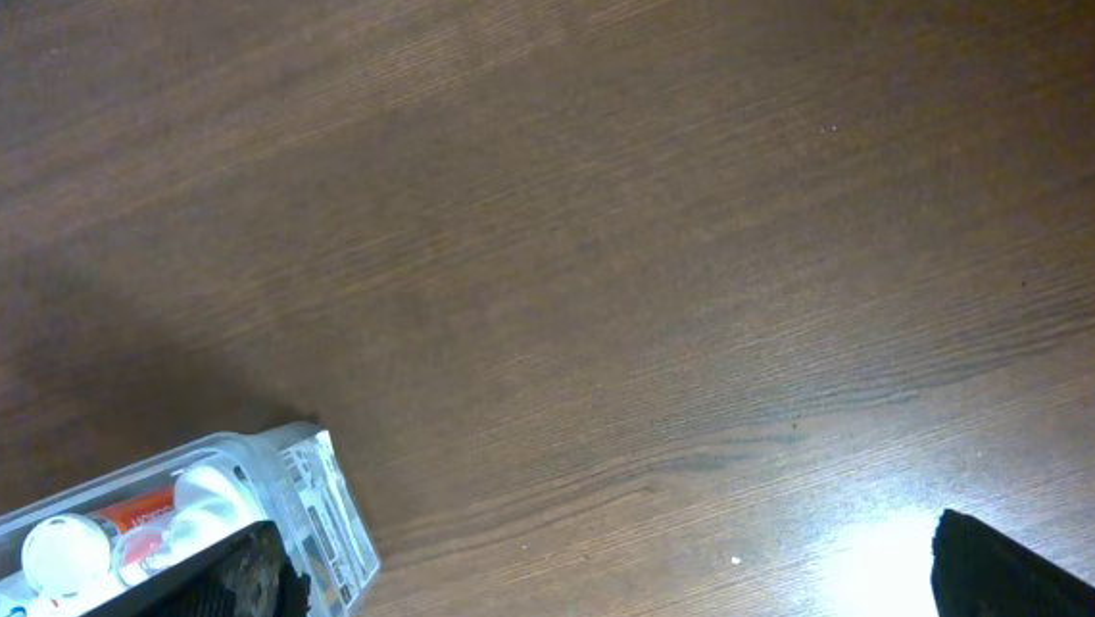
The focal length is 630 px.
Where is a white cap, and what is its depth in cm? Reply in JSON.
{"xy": [64, 554], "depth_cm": 25.0}
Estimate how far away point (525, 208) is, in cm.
37.9
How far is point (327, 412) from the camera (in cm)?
38.9
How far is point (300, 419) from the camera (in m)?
0.389
